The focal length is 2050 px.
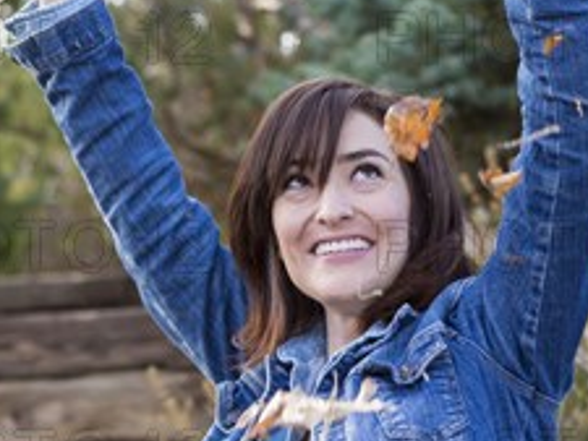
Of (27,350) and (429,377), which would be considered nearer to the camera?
(429,377)

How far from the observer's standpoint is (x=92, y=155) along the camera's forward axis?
250 centimetres

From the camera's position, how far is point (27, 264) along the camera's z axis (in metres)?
11.6

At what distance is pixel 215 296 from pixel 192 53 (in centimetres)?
448

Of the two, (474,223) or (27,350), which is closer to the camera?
(474,223)

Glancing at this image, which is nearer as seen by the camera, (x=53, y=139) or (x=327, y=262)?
(x=327, y=262)

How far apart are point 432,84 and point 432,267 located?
3.36 meters

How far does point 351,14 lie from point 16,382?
159cm

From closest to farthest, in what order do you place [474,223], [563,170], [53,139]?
1. [563,170]
2. [474,223]
3. [53,139]

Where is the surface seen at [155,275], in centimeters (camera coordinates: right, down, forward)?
(-17, 7, 252)

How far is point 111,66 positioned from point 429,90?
10.8ft

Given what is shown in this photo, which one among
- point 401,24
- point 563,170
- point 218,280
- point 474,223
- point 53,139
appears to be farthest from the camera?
point 53,139

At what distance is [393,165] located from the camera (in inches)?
95.0

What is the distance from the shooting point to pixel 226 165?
6.40 m

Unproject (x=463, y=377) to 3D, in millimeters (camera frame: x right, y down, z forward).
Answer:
(181, 168, 2213)

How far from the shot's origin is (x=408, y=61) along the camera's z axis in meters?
5.71

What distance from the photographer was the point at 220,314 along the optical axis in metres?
2.58

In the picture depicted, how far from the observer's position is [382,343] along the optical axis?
2.27 metres

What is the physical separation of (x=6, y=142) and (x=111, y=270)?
5.97ft

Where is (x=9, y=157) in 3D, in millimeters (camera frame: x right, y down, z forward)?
(-1295, -288, 9313)

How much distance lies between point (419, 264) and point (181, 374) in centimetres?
319

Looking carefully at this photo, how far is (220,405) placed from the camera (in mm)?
2455

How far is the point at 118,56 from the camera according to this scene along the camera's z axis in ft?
8.23
